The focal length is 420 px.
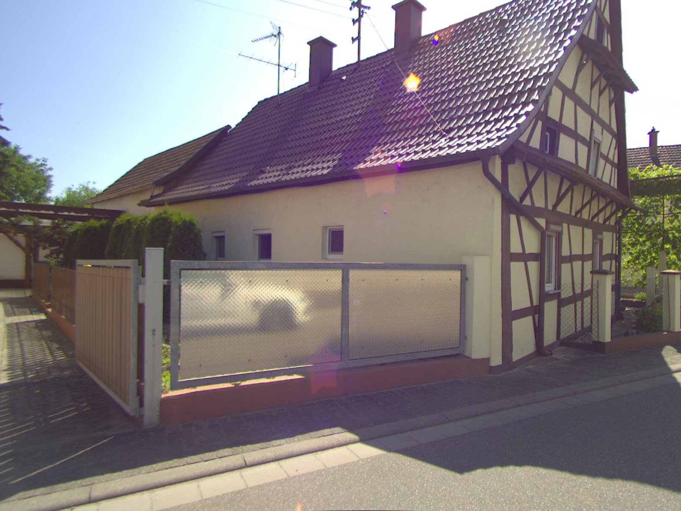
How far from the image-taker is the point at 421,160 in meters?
6.04

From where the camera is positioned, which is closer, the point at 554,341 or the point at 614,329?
the point at 554,341

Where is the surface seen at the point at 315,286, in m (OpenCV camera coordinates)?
(-0.28, 0.33, 4.67)

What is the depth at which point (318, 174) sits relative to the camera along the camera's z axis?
7.48 metres

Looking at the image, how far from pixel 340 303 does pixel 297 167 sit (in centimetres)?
462

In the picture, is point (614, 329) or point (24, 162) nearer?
point (614, 329)

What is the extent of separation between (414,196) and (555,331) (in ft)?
11.8

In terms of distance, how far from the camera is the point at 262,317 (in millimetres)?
4373

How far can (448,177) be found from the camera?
19.8 ft

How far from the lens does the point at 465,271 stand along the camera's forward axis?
5.60m

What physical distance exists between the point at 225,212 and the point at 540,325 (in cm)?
741

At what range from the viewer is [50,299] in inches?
375

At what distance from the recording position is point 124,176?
60.6 feet

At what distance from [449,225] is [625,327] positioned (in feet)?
17.3

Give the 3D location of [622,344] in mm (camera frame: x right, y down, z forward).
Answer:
(4992, 1518, 7093)

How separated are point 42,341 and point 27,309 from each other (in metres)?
4.95

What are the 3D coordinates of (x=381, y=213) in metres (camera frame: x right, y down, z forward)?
(0.69, -0.66, 6.94)

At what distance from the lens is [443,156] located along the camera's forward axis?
574 cm

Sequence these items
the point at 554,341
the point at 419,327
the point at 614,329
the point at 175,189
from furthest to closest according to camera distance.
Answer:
the point at 175,189, the point at 614,329, the point at 554,341, the point at 419,327

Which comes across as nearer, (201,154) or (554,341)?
(554,341)

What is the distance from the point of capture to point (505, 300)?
582 centimetres

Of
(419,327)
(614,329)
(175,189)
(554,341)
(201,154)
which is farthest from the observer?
(201,154)

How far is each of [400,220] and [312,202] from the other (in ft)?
7.00
